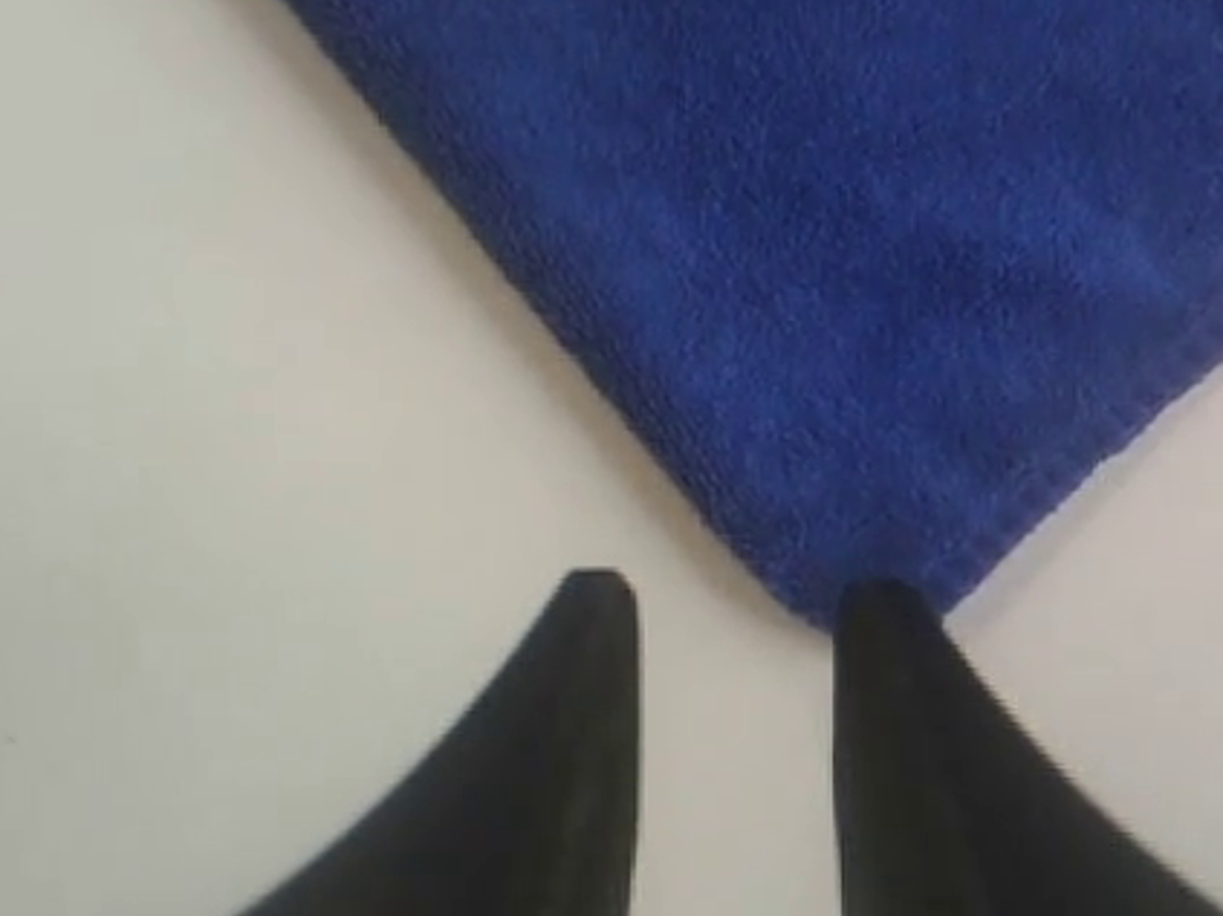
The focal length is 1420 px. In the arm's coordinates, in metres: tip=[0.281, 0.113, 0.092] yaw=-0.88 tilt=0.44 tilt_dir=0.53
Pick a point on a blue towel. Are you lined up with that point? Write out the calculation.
Blue towel: at (903, 56)
Going straight down, the gripper lands at: (677, 577)
Error right in the image ~ 0.031 m
Error up in the image ~ 0.077 m
Image right, in the arm's axes = (cos(yaw), sin(yaw)) = (cos(-0.88), sin(-0.88)) = (0.637, -0.771)
Image up, in the arm's axes = (-sin(yaw), cos(yaw)) = (0.771, 0.637)
Move = error right * image right + error up * image up = 0.031 * (0.637, -0.771) + 0.077 * (0.771, 0.637) = (0.079, 0.025) m
New position = tip + move = (0.281, 0.113) + (0.079, 0.025) = (0.360, 0.138) m
Length of the move = sqrt(0.079**2 + 0.025**2) = 0.083 m
Lined up (within 0.02 m)? 0.083 >= 0.02, so no
